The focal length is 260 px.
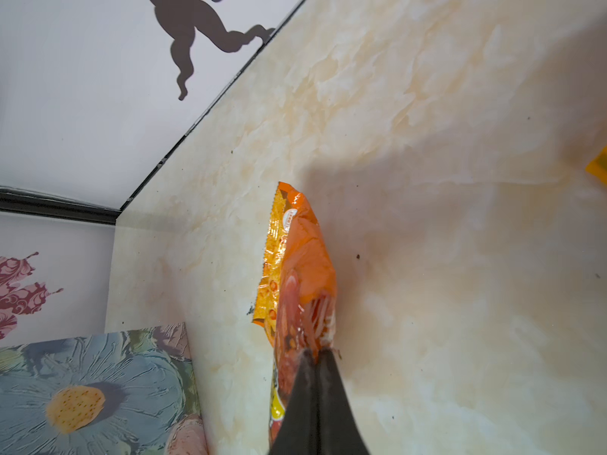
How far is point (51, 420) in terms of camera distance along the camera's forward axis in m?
0.214

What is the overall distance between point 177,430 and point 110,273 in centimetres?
50.5

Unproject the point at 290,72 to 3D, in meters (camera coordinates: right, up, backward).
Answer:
(-0.014, 0.161, -0.277)

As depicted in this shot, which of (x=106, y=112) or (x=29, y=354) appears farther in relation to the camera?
(x=106, y=112)

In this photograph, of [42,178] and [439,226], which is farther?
[42,178]

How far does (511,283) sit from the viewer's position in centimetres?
12.8

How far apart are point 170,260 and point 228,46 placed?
31.5cm

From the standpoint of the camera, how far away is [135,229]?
1.842 feet

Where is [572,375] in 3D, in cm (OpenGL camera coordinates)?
(12.0, -6.2, -11.0)

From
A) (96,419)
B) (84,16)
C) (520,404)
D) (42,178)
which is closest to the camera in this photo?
(520,404)

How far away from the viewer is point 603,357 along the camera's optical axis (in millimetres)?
104

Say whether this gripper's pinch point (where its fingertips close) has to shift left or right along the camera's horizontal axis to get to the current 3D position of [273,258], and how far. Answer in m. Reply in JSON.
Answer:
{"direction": "left", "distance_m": 0.027}

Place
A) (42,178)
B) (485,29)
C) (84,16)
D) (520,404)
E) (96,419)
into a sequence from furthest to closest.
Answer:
(42,178), (84,16), (96,419), (485,29), (520,404)

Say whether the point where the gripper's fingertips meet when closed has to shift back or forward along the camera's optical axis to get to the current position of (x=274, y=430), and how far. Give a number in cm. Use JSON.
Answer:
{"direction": "forward", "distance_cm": 3.5}

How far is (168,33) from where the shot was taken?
34.4 cm

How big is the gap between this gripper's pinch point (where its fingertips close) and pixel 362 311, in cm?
9.6

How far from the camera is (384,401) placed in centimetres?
16.5

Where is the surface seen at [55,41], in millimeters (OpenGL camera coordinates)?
(-322, 227, -340)

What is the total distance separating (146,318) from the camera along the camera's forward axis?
1.483 feet

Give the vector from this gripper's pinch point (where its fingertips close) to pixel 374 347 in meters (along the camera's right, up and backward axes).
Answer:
(0.044, -0.030, -0.077)

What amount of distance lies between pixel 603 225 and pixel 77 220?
0.909 meters

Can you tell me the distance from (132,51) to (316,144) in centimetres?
32.2

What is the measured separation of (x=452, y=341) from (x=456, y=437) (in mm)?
45

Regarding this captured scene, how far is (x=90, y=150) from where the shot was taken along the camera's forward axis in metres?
0.517

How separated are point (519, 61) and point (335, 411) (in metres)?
0.188

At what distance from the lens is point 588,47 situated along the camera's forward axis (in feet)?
0.380

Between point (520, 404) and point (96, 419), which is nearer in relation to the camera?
point (520, 404)
